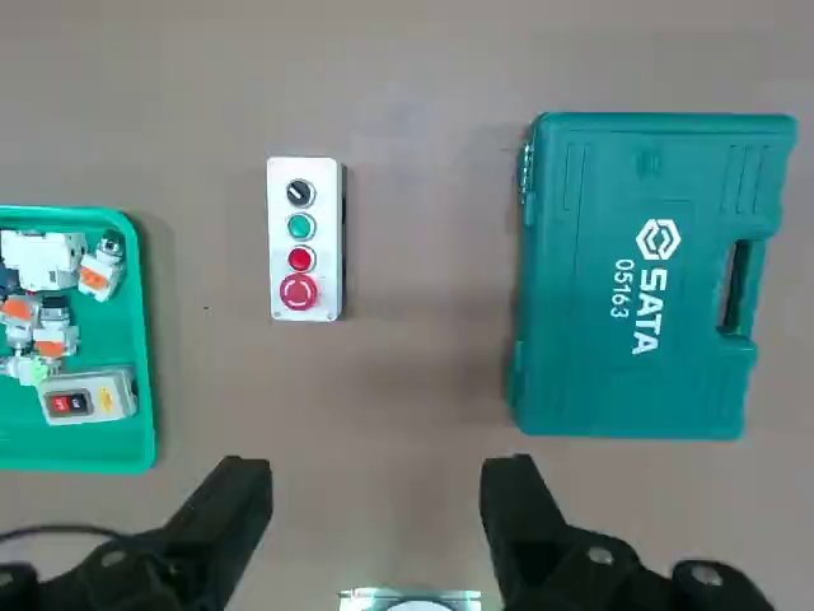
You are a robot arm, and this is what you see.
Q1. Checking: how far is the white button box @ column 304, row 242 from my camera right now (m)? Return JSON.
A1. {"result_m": 0.508}

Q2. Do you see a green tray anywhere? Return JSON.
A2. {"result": true}

